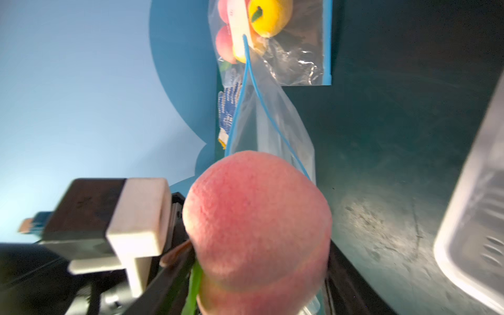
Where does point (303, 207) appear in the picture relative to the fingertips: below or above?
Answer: above
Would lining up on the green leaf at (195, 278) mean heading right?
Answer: nope
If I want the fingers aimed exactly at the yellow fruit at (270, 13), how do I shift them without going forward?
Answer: 27 mm to the right; 143 mm up
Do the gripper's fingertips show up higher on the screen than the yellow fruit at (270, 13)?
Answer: nope
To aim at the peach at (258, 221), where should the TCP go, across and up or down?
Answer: 2 mm to the right; 32 mm up
